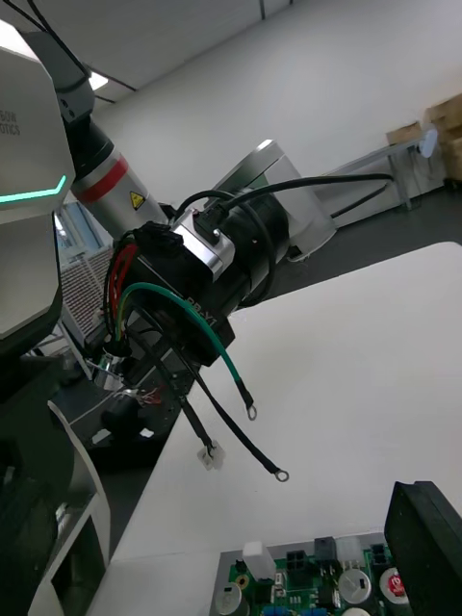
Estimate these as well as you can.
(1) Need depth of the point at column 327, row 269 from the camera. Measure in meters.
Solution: ~3.784 m.
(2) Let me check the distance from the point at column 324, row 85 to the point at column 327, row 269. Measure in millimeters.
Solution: ~2223 mm.
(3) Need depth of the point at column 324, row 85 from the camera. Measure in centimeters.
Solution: ~427.6 cm.
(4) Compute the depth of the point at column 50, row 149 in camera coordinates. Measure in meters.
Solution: ~0.333 m.
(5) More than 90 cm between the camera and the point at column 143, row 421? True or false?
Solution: True.
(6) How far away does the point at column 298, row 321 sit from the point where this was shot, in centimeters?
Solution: ~99.4 cm.
